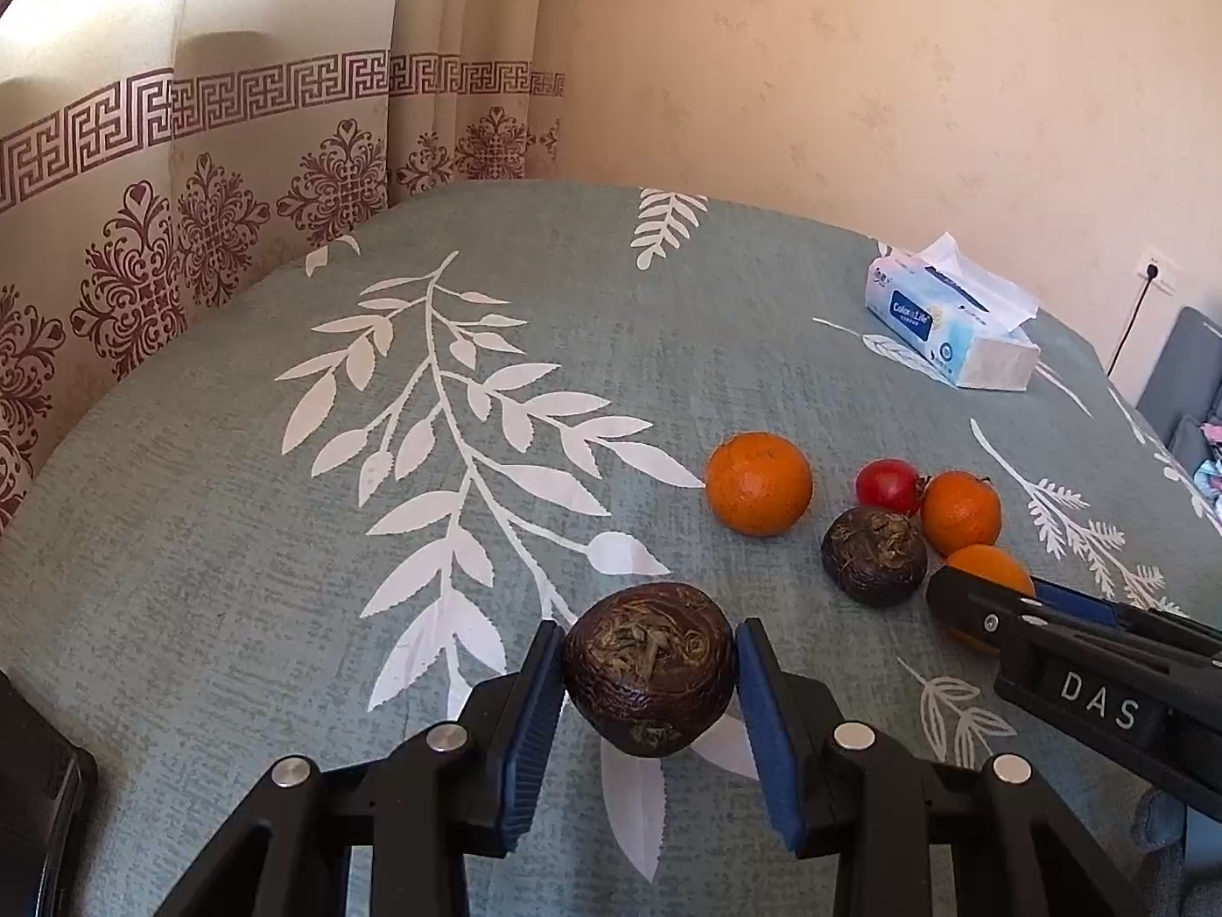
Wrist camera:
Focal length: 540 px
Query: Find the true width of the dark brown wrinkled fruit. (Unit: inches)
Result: about 1.5 inches
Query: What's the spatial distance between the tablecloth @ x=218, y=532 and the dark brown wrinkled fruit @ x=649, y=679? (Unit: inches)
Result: about 6.5 inches
